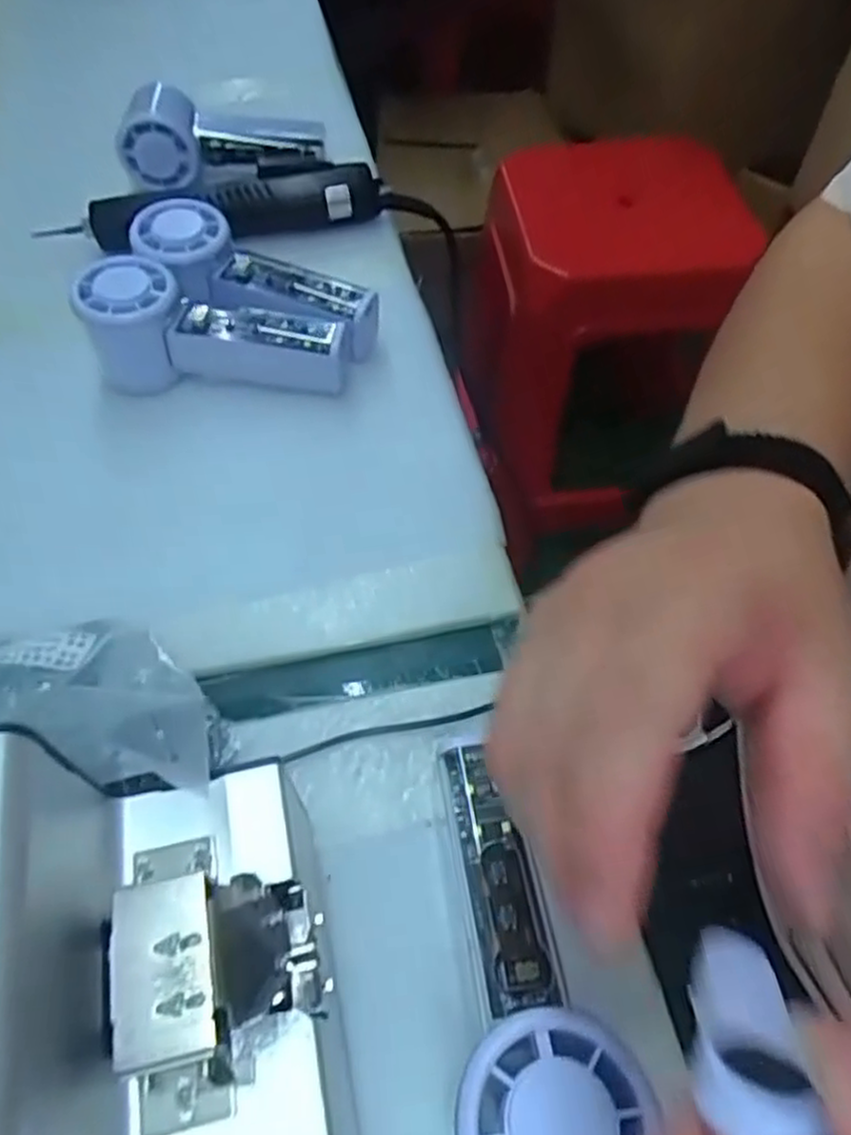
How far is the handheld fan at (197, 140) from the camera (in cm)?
57.9
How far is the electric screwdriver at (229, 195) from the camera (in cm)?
53.4
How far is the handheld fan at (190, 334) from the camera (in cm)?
44.6
